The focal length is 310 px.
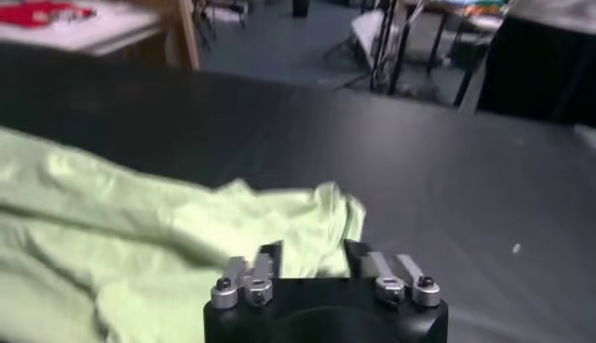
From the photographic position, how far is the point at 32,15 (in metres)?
0.89

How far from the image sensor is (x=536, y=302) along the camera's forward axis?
28.6 centimetres

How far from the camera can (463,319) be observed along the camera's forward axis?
27.0cm

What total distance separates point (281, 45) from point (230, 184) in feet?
11.79

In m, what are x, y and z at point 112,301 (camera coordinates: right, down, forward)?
(-0.157, 0.104, 0.253)

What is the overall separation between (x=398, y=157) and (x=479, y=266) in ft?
0.63

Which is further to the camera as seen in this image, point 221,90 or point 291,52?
point 291,52

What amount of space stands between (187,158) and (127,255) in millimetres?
178

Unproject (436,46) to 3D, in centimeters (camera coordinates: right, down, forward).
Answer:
(141.5, -135.2, 316.3)

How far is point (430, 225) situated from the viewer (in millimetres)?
357

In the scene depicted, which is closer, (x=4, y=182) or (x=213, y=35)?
(x=4, y=182)

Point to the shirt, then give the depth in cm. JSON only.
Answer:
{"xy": [140, 242], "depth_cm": 29.5}

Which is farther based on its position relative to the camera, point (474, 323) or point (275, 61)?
point (275, 61)

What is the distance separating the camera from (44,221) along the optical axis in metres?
0.31

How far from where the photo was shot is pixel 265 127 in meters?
0.51

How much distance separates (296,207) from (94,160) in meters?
0.26

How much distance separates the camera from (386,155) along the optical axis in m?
0.46

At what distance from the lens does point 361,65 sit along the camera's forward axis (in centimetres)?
320.3
